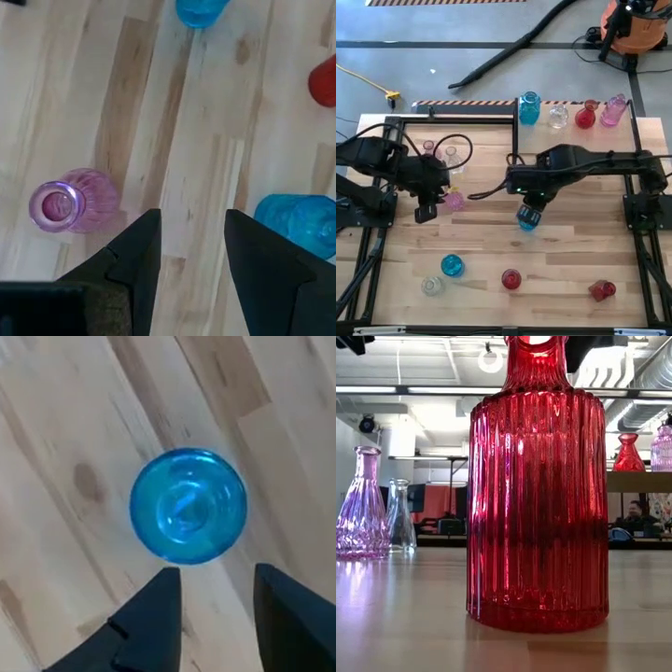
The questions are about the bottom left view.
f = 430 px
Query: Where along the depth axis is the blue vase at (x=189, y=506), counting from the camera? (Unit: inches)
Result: 9.5 in
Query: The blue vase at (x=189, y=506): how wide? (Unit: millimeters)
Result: 68 mm
